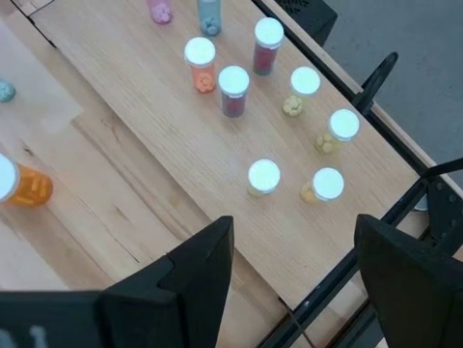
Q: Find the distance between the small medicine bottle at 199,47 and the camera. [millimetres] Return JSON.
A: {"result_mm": 272}
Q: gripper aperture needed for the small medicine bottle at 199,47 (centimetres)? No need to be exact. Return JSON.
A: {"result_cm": 2}
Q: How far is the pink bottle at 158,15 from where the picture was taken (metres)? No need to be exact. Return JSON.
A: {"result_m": 0.33}
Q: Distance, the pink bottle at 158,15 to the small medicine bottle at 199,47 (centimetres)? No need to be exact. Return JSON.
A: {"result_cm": 10}
